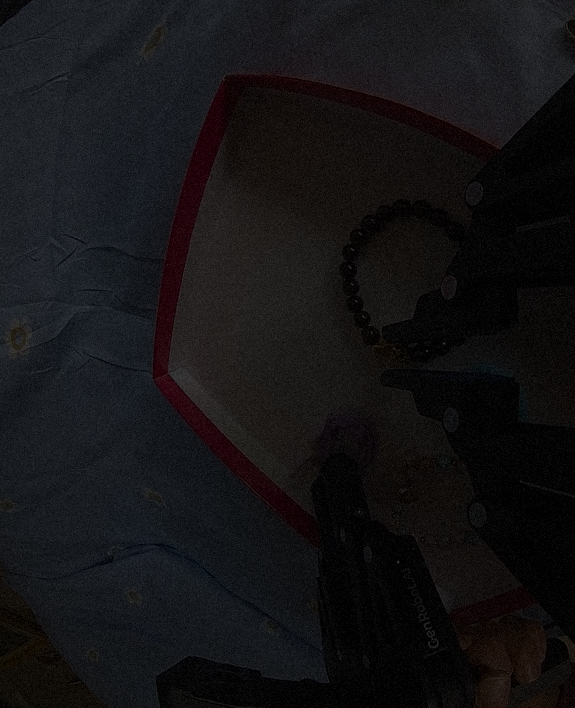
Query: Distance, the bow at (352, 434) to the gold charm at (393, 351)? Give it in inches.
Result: 2.0 in
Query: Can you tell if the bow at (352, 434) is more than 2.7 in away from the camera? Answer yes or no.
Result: yes
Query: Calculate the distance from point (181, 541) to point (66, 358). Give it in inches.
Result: 16.2 in
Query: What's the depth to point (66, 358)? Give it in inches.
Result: 11.8 in
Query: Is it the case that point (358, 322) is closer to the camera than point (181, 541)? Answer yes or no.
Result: yes
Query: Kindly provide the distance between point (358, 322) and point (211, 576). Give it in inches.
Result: 25.5 in
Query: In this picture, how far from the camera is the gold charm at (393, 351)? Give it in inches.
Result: 4.9 in
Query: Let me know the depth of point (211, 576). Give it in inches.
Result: 20.4 in
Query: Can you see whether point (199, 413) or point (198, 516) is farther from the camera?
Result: point (198, 516)
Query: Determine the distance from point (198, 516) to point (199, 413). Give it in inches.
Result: 9.8 in
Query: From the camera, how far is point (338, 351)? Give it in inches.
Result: 5.8 in
